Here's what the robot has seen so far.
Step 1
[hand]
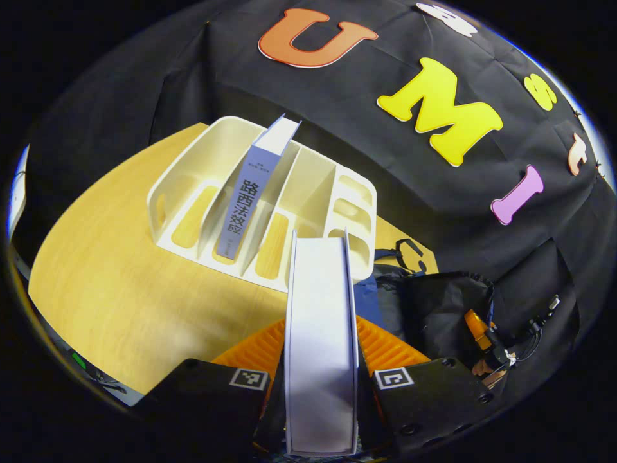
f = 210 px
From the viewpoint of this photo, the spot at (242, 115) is 49.9 cm away.
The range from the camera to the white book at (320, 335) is 10.2 cm.
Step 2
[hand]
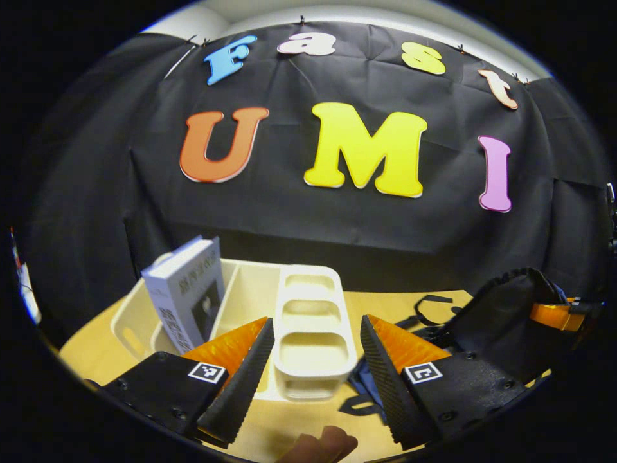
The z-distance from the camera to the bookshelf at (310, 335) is 23.6 cm.
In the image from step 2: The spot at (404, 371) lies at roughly 6.0 cm from the camera.
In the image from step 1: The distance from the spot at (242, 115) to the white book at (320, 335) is 64.3 cm.
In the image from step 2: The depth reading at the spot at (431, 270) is 56.9 cm.
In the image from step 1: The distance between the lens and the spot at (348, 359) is 8.8 cm.
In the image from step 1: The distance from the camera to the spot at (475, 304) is 30.6 cm.
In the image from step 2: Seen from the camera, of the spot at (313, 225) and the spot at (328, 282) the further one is the spot at (313, 225).
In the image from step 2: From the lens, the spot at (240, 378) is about 6.6 cm away.
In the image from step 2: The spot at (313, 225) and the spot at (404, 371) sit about 50.3 cm from each other.
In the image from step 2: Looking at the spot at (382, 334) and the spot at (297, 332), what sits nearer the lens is the spot at (382, 334).
